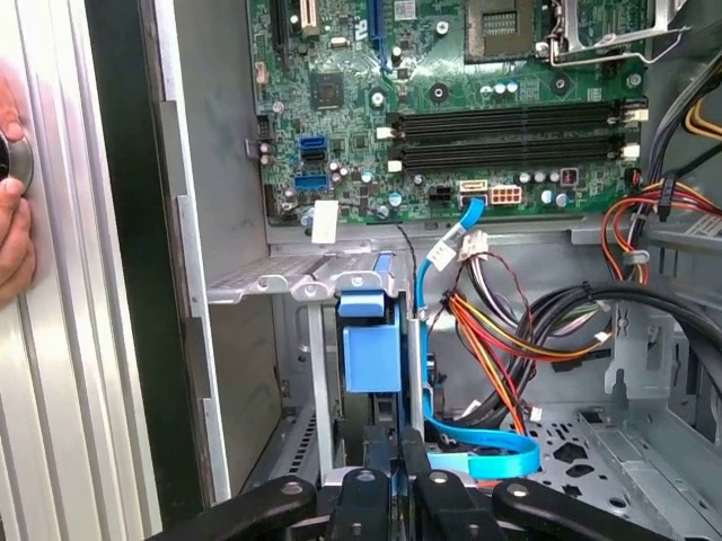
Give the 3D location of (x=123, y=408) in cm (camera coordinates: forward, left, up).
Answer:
(36.4, 19.6, -10.9)

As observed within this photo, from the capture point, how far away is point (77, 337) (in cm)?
35.7

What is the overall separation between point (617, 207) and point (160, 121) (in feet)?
0.829

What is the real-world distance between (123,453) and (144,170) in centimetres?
31.5

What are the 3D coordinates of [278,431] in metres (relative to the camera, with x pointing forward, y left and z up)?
(0.305, 0.057, -0.106)

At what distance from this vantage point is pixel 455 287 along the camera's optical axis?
0.306m

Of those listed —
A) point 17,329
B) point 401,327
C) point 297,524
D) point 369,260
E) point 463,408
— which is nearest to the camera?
point 297,524

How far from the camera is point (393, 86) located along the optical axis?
11.21 inches

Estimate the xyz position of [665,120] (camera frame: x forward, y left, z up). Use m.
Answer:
(0.271, -0.187, 0.096)

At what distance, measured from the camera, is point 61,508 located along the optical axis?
384mm

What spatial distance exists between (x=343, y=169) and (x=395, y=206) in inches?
1.64

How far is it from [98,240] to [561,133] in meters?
0.340

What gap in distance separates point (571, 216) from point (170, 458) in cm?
27.2

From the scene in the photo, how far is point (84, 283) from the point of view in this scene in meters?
0.348

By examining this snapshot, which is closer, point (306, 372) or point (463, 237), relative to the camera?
point (463, 237)

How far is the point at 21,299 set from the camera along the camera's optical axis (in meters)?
0.356

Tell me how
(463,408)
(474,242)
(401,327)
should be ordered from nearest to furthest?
1. (401,327)
2. (474,242)
3. (463,408)

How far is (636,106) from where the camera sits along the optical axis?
0.261m

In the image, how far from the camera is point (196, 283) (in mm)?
161

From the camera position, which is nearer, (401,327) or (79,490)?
(401,327)

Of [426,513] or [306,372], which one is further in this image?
[306,372]

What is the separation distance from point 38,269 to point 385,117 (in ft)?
0.966

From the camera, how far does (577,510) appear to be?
98 mm
